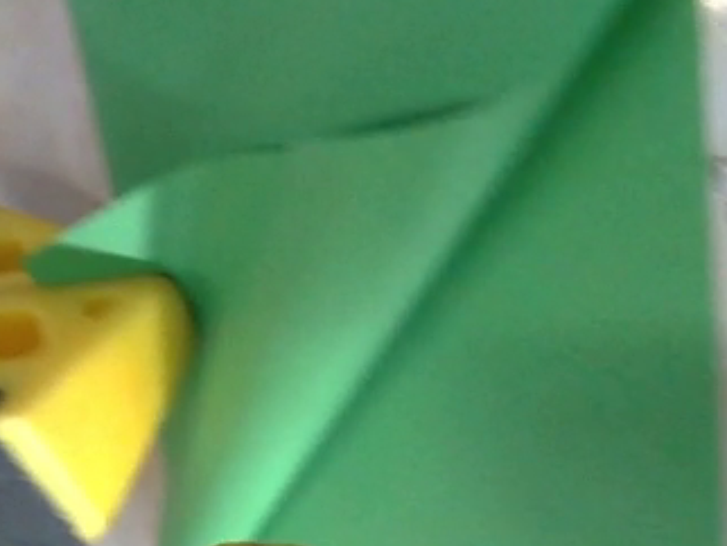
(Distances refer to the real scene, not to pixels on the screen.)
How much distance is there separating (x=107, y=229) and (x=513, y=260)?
6.2 centimetres

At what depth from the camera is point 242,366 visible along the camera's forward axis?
0.436ft

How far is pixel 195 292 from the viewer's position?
140mm

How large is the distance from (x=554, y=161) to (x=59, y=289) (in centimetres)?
7.6

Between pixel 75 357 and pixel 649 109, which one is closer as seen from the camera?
pixel 649 109

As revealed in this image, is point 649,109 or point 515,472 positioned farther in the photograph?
point 515,472

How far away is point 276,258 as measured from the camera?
0.413 feet

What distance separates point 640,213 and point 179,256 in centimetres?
7.1

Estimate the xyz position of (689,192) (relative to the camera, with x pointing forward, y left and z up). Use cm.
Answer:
(9.1, -3.2, 0.8)

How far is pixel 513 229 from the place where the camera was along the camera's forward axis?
0.344 feet

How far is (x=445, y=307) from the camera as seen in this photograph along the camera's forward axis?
0.114 m

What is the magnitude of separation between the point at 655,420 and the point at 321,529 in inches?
2.41

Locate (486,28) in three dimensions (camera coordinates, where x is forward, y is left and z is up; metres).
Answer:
(0.099, -0.013, 0.027)

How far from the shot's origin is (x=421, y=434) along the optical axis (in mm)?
123

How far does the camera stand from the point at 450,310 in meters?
0.114

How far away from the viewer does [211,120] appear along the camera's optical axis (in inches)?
5.17

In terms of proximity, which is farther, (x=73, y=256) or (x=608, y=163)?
(x=73, y=256)

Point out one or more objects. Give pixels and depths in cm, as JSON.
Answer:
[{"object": "paper", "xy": [430, 41], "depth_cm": 10.4}]
